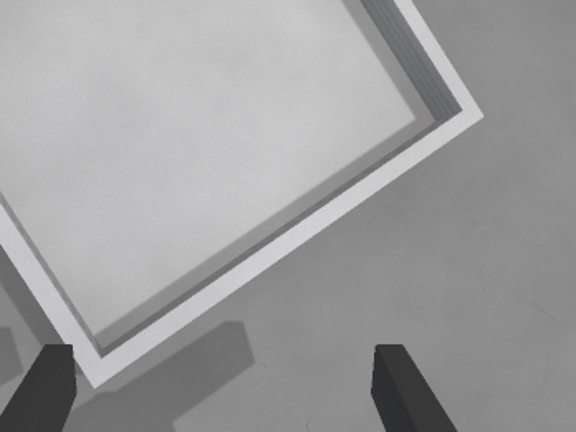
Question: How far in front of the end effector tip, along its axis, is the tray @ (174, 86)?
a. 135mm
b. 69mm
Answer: b

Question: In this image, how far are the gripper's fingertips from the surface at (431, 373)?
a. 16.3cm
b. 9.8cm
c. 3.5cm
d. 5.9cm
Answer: b

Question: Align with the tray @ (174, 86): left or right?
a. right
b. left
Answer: b

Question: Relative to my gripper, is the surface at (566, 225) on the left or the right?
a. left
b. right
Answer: b

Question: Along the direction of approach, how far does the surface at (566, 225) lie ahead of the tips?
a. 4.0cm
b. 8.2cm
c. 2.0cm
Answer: b

